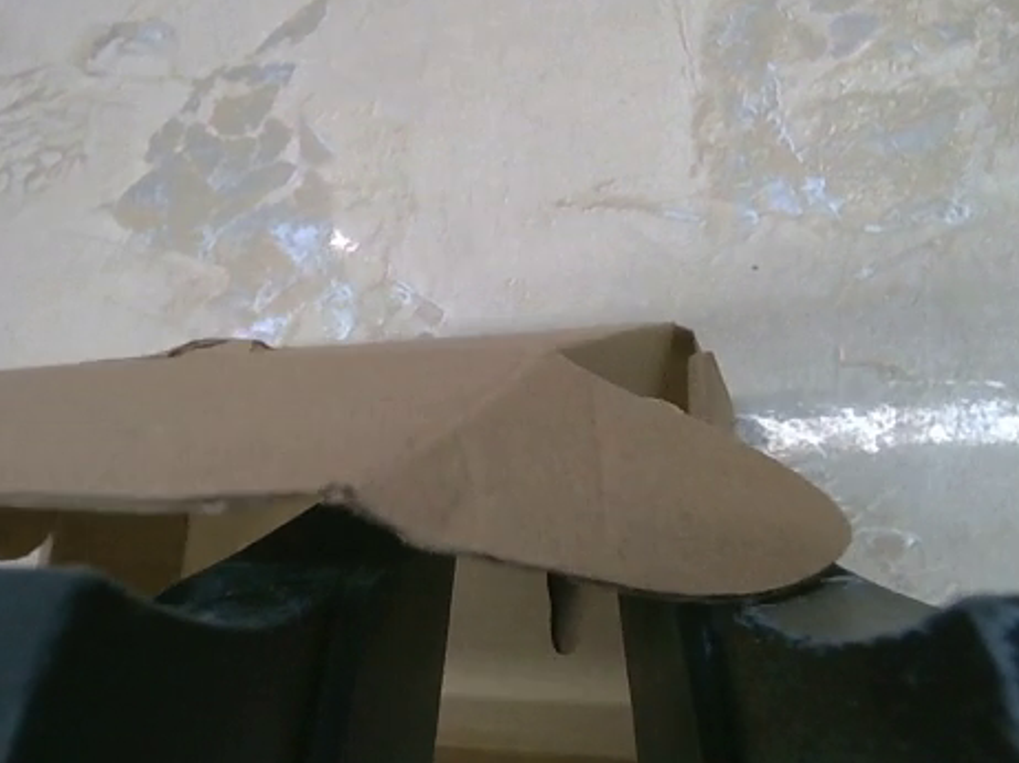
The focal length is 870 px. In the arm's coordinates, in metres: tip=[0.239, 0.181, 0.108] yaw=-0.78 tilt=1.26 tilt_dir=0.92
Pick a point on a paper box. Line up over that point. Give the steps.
Paper box: pixel (576, 455)
Where the gripper would land: (667, 507)
Offset right in the image ≈ 0.032 m, after correcting for the viewing angle (in raw pixels, the point is left of the landing spot)
Offset up in the image ≈ -0.019 m, after correcting for the viewing angle (in raw pixels, the point is above the landing spot)
Image right, in the arm's axes = (cos(yaw), sin(yaw)) = (cos(-0.78), sin(-0.78)) = (0.711, -0.703)
Image up, in the arm's axes = (-sin(yaw), cos(yaw)) = (0.703, 0.711)
Move = offset right * image right + offset up * image up = 0.032 * (0.711, -0.703) + (-0.019) * (0.703, 0.711) = (0.009, -0.036) m
New position = tip + move = (0.239, 0.181) + (0.009, -0.036) = (0.248, 0.145) m
Distance to move = sqrt(0.009^2 + (-0.036)^2) = 0.037 m
Lined up to begin with (within 0.02 m)? 0.037 >= 0.02, so no
